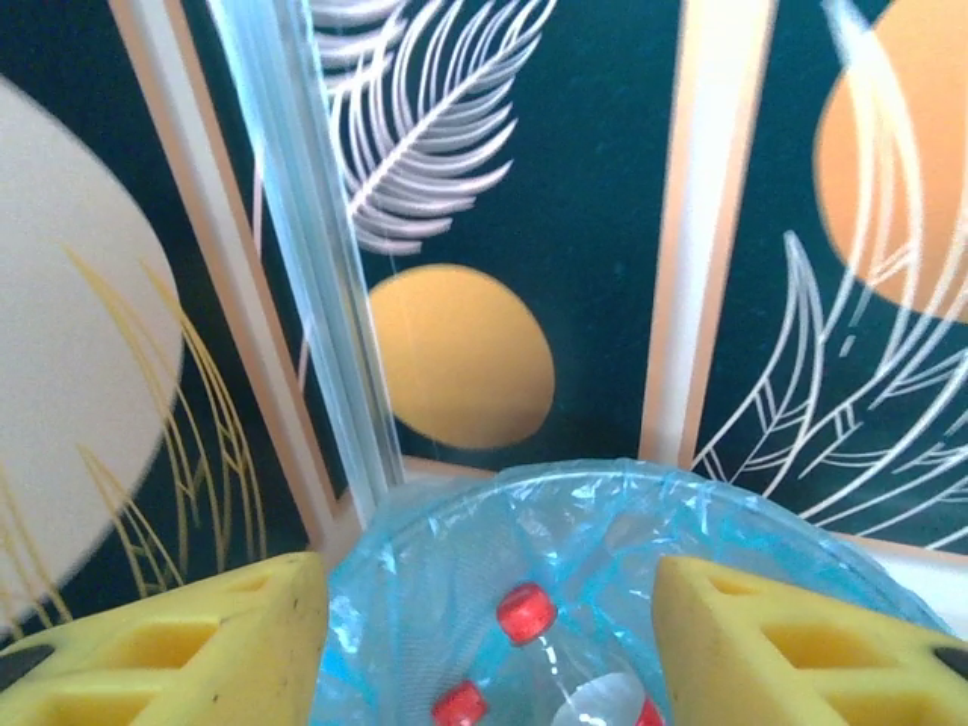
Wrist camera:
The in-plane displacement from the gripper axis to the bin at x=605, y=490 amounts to 6.1 centimeters right and 12.0 centimeters down.
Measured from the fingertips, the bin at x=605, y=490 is 22.2 centimeters away.
